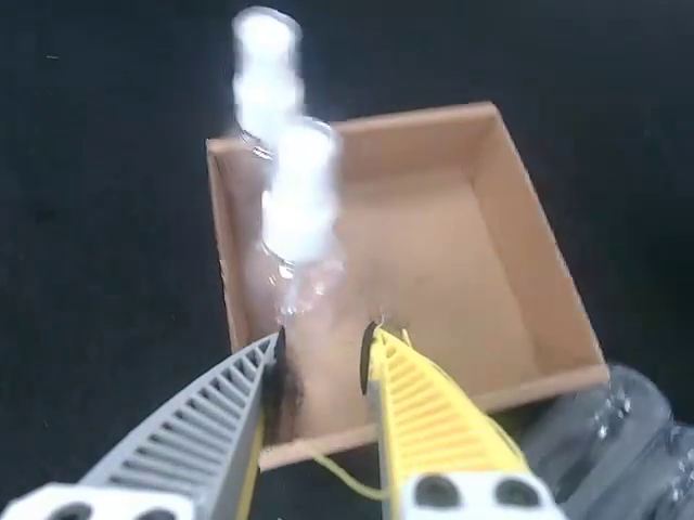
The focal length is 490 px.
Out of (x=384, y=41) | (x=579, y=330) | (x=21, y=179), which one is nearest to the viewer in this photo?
(x=579, y=330)

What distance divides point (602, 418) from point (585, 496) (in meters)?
0.037

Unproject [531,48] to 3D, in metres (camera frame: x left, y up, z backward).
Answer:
(-0.134, 0.139, -0.336)

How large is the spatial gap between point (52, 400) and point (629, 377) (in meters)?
0.285

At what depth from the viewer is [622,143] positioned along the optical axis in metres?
0.312

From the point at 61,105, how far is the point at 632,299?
349 mm

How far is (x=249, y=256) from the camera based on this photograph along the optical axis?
271 mm

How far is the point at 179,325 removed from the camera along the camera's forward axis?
0.255m

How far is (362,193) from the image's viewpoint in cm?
29.0

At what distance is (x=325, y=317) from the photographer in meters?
0.263

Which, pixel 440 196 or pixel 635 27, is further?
pixel 635 27

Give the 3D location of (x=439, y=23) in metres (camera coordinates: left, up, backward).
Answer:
(-0.072, 0.158, -0.340)

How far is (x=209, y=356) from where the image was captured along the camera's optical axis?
0.823 ft

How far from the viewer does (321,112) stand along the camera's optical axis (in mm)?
309

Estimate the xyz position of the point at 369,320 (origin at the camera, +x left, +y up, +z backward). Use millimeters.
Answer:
(-19, -36, -264)

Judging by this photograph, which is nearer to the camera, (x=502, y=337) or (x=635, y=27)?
(x=502, y=337)

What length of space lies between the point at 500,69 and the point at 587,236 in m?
0.124

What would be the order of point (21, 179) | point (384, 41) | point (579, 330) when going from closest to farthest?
point (579, 330), point (21, 179), point (384, 41)

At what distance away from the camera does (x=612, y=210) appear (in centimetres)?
29.5

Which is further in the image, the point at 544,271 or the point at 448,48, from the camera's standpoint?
the point at 448,48

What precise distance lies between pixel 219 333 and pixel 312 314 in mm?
49

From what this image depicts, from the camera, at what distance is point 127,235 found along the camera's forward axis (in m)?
0.269

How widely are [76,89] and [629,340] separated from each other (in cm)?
35.0
